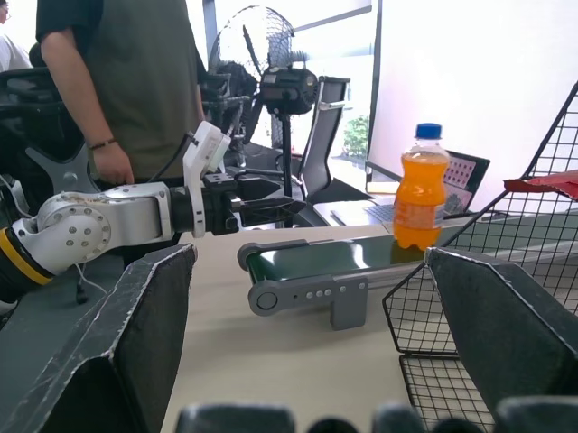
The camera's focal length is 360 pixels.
The distance from point (176, 60) to the fan @ (270, 91) is 0.27 m.
Point (176, 60) lies at roughly 0.97 m from the camera.
Between the fan @ (270, 91) and point (46, 258), the greater distance from the camera belongs to the fan @ (270, 91).
The camera is separated from point (536, 394) by 0.06 m.
Point (102, 101) has a depth from the camera of 0.93 m.
Depth-wise, the person @ (116, 81) exceeds point (122, 343) by 0.86 m.
